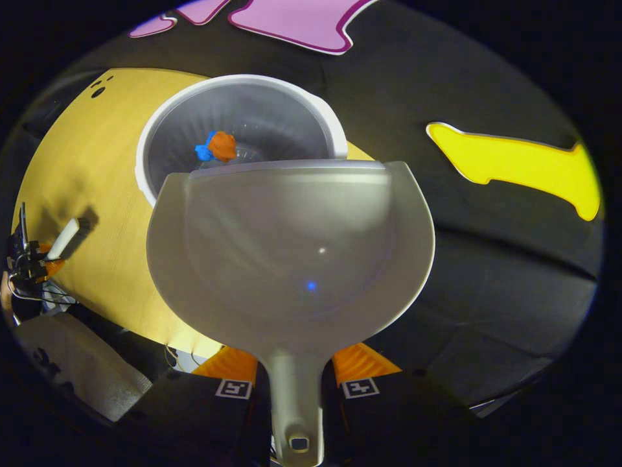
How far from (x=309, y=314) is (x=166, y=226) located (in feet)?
0.440

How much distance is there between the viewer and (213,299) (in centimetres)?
13.2

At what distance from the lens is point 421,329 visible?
0.555m

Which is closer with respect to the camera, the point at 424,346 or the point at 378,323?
the point at 378,323

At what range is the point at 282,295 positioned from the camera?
151mm

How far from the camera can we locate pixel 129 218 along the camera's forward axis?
0.323m

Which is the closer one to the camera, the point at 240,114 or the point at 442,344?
the point at 240,114

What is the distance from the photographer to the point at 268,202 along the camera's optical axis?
163 mm

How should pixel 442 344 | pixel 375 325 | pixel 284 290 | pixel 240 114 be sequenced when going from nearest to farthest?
pixel 375 325 → pixel 284 290 → pixel 240 114 → pixel 442 344

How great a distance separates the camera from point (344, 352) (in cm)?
10.0

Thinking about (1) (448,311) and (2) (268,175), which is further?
(1) (448,311)

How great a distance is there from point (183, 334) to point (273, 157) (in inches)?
20.31

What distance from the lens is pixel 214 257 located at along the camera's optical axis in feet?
0.499

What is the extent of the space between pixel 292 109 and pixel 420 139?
7.74 inches

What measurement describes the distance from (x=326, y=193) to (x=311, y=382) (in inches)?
5.82

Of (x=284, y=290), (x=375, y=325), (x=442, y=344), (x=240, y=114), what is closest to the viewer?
(x=375, y=325)

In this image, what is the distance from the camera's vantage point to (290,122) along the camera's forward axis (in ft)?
0.849

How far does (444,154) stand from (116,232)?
0.662 meters

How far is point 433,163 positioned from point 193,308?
40.8 centimetres

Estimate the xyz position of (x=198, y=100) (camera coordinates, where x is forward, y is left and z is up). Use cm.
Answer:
(17.5, 13.2, 18.8)

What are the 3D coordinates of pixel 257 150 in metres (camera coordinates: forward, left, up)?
(0.323, 0.089, 0.164)

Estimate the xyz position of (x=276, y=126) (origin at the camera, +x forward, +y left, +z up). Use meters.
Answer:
(0.274, 0.049, 0.186)

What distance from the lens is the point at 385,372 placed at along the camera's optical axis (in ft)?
0.251
